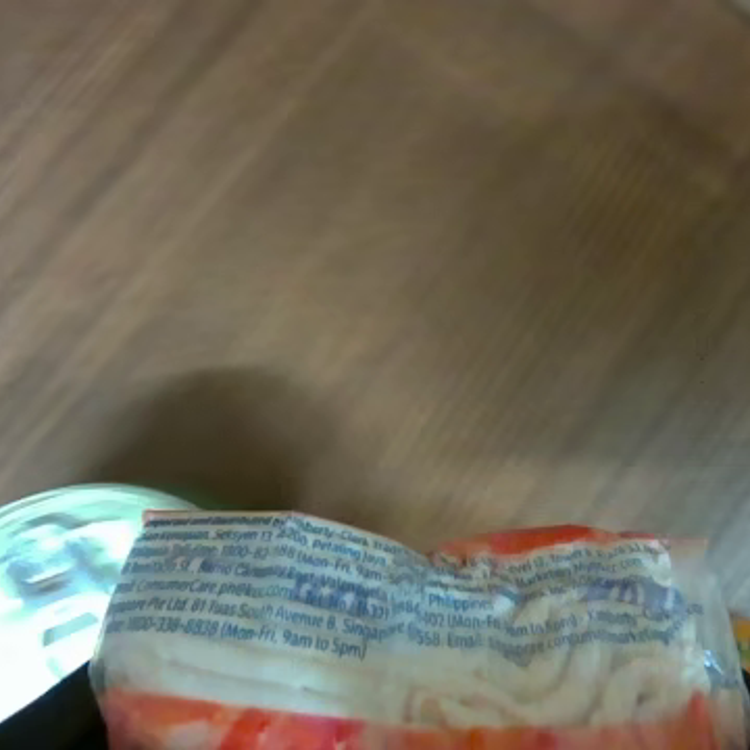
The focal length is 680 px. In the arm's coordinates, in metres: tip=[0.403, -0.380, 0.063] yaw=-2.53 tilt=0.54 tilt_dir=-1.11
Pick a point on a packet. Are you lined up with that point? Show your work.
Packet: pixel (303, 636)
Where the gripper would land: (413, 620)
Error right in the image ≈ -0.013 m
Error up in the image ≈ 0.006 m (measured in the arm's xy plane; from this camera angle, the point appears below the landing spot)
Image right, in the arm's axes = (cos(yaw), sin(yaw)) = (cos(-2.53), sin(-2.53)) = (-0.819, -0.574)
Image up, in the arm's axes = (-sin(yaw), cos(yaw)) = (0.574, -0.819)
Move = error right × image right + error up × image up = -0.013 × (-0.819, -0.574) + 0.006 × (0.574, -0.819) = (0.014, 0.003) m
New position = tip + move = (0.403, -0.380) + (0.014, 0.003) = (0.417, -0.377) m
Distance to move = √(0.014² + 0.003²) = 0.014 m
Lined up (within 0.02 m)? 0.014 < 0.02, so yes
